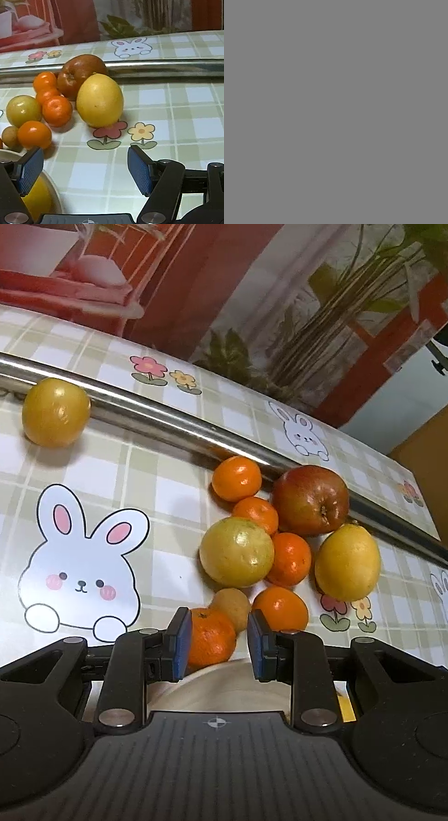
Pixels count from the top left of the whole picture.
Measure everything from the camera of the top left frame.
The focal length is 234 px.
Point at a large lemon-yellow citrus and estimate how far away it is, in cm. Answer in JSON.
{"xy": [99, 99], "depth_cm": 25.2}
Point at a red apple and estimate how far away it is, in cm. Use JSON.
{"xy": [79, 76], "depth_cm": 29.4}
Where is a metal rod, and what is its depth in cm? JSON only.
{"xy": [205, 66], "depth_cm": 30.1}
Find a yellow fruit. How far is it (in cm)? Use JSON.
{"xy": [42, 198], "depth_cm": 17.3}
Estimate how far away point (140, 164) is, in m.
0.11
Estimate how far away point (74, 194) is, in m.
0.21
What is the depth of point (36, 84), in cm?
34.5
